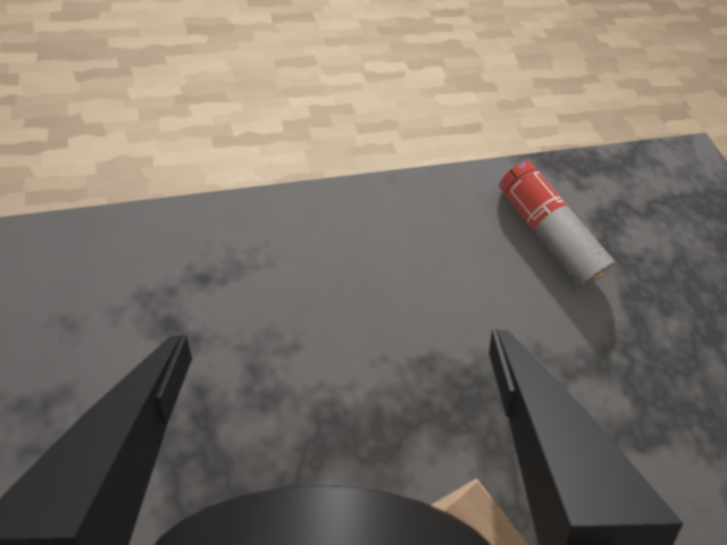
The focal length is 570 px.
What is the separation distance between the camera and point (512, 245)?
0.973 feet

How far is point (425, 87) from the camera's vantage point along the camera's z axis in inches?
62.58

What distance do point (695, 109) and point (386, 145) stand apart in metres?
1.024

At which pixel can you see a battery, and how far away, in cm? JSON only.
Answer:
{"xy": [556, 224], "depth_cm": 28.4}

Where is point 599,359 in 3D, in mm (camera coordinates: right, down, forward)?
(113, 42, 271)

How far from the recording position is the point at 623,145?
349 millimetres

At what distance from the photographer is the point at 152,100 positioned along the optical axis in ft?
4.625

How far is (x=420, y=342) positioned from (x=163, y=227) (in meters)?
0.131

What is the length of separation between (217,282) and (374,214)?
0.086 meters

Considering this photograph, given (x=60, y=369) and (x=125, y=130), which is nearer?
(x=60, y=369)

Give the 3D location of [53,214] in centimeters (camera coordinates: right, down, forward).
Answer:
(-14.1, -2.7, 26.4)

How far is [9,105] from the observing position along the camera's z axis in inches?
52.56

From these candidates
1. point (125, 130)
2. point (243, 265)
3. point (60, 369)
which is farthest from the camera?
point (125, 130)

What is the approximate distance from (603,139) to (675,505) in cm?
154.5

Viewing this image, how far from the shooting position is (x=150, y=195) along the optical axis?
1.272 meters

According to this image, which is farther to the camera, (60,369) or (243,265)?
(243,265)

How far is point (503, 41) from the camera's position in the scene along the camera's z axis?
1.752 m

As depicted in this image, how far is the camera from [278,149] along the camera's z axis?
1.396 meters
